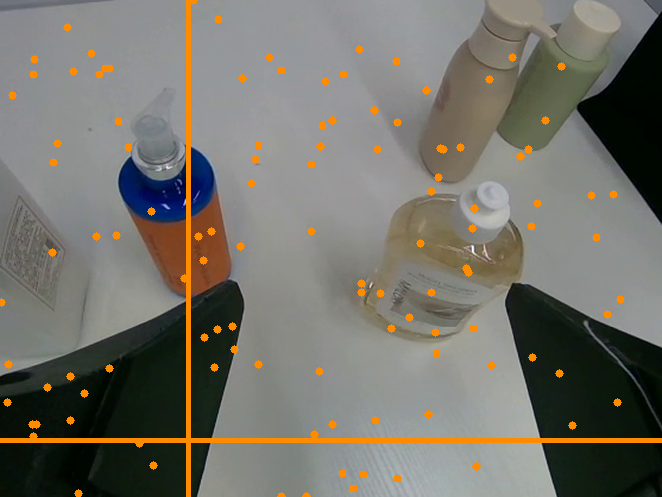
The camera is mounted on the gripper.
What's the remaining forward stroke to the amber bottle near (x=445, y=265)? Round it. 9 centimetres.
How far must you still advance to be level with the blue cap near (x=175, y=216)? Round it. 10 centimetres.
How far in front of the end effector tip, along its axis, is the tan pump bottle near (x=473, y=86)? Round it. 27 centimetres.
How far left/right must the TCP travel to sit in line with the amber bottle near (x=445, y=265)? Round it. Right by 4 centimetres.
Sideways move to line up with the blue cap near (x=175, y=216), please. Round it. Left by 12 centimetres.
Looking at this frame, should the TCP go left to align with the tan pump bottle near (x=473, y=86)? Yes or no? No.
